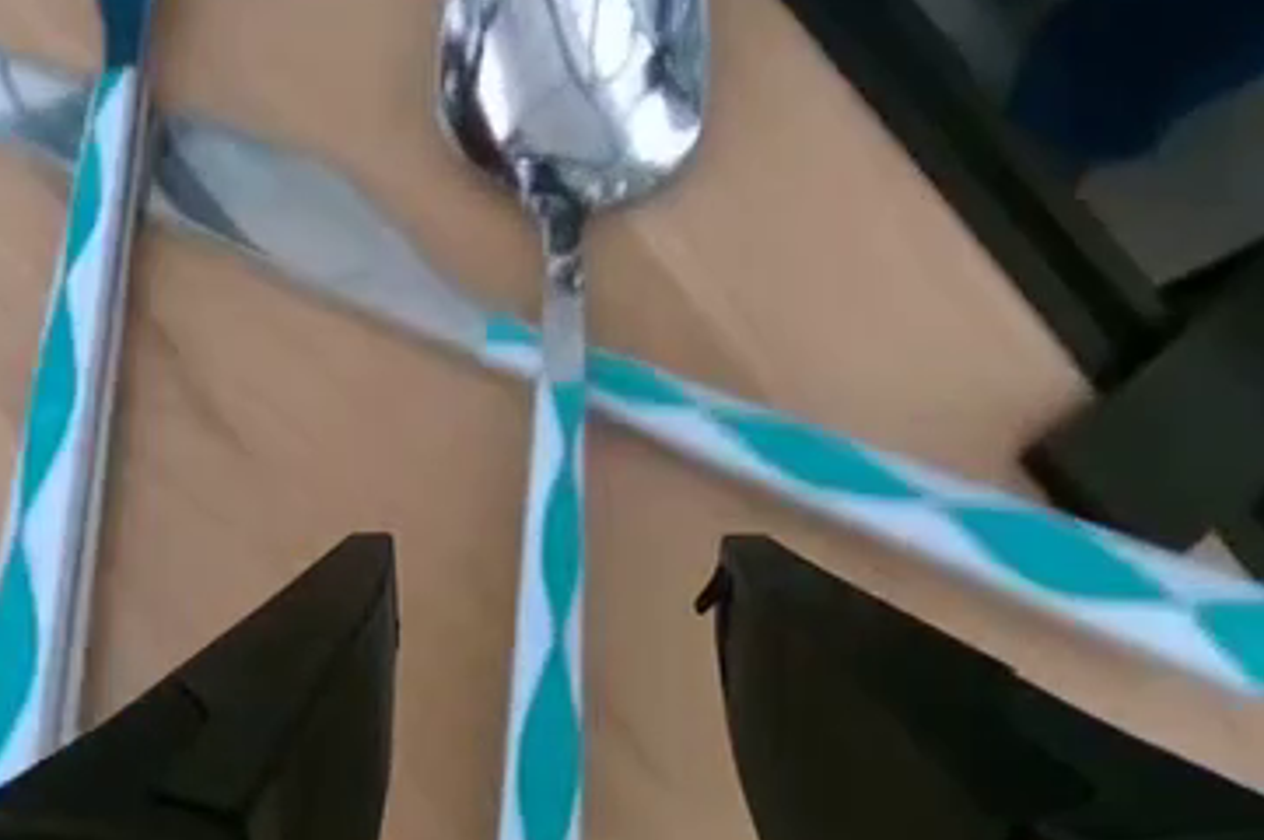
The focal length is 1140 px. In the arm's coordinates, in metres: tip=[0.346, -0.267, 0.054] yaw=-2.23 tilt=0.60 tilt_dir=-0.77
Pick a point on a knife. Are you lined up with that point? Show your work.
Knife: at (516, 358)
Going straight down, the gripper lands at: (522, 615)
Offset right in the image ≈ 0.001 m
Offset up in the image ≈ 0.038 m
Image right, in the arm's axes = (cos(yaw), sin(yaw)) = (cos(-2.23), sin(-2.23)) = (-0.612, -0.790)
Image up, in the arm's axes = (-sin(yaw), cos(yaw)) = (0.790, -0.612)
Move = offset right * image right + offset up * image up = 0.001 * (-0.612, -0.790) + 0.038 * (0.790, -0.612) = (0.029, -0.024) m
Target = tip + move = (0.346, -0.267) + (0.029, -0.024) = (0.375, -0.291) m
Length of the move = sqrt(0.029^2 + (-0.024)^2) = 0.038 m
Lined up (within 0.02 m)? 0.038 >= 0.02, so no
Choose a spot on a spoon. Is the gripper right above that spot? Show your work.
Spoon: at (554, 278)
Going straight down, the gripper lands at: (522, 615)
Offset right in the image ≈ 0.007 m
Offset up in the image ≈ 0.050 m
Image right, in the arm's axes = (cos(yaw), sin(yaw)) = (cos(-2.23), sin(-2.23)) = (-0.612, -0.790)
Image up, in the arm's axes = (-sin(yaw), cos(yaw)) = (0.790, -0.612)
Move = offset right * image right + offset up * image up = 0.007 * (-0.612, -0.790) + 0.050 * (0.790, -0.612) = (0.035, -0.036) m
Target = tip + move = (0.346, -0.267) + (0.035, -0.036) = (0.381, -0.303) m
Length of the move = sqrt(0.035^2 + (-0.036)^2) = 0.050 m
Lined up (within 0.02 m)? 0.050 >= 0.02, so no
